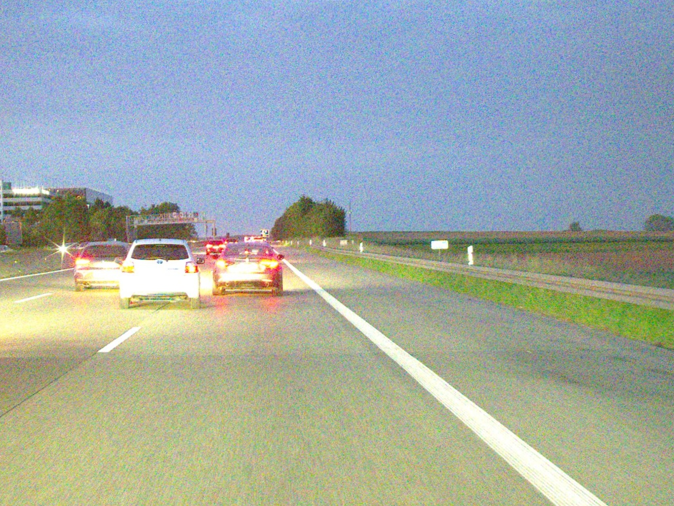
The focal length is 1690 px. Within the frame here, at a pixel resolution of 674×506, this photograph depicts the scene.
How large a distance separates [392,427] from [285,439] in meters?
1.25

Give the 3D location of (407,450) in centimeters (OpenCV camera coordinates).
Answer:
(50, 140, 1210)

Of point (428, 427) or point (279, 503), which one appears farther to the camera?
point (428, 427)

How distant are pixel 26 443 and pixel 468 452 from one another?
10.4ft

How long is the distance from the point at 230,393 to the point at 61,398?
1.71 metres

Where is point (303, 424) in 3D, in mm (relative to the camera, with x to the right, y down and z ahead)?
(-269, 1382, 13707)

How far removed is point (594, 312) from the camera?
30.7 m

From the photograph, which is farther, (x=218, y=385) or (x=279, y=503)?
(x=218, y=385)

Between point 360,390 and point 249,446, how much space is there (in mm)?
4535

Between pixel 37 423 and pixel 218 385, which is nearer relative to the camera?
pixel 37 423

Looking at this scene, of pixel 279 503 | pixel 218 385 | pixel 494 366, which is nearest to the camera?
pixel 279 503

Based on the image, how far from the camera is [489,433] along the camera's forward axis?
43.1 feet

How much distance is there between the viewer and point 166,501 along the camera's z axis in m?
9.66

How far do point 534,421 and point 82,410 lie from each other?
3.84 meters

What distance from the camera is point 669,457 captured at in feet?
38.8

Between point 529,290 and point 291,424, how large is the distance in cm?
2570

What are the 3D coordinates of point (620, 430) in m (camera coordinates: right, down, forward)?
(2.24, 1.39, 13.46)

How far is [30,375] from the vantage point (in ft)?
59.4

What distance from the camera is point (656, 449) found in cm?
1229

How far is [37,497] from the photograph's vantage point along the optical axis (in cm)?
973

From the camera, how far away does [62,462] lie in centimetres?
1123

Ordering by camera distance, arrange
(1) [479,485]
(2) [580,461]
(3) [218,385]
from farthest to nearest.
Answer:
1. (3) [218,385]
2. (2) [580,461]
3. (1) [479,485]

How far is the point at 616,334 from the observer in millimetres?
26550
